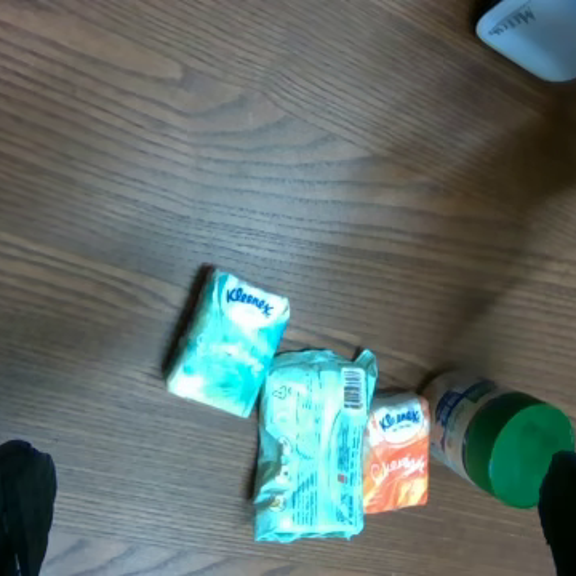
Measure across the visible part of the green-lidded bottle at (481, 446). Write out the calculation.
Real size: about 6.1 cm
Opposite edges: (462, 476), (516, 393)
Size in the image = sqrt((516 - 462)^2 + (476 - 393)^2) = 99 px
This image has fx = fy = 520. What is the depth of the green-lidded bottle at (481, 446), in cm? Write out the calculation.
Distance = focal length * real size / size in the image = 520 * 6.1 / 99 = 32.0 cm
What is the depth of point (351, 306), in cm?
35.2
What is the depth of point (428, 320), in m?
0.373
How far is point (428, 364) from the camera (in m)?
0.377
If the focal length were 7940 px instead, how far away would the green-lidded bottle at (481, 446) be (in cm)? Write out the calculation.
Distance = focal length * real size / size in the image = 7940 * 6.1 / 99 = 489.2 cm
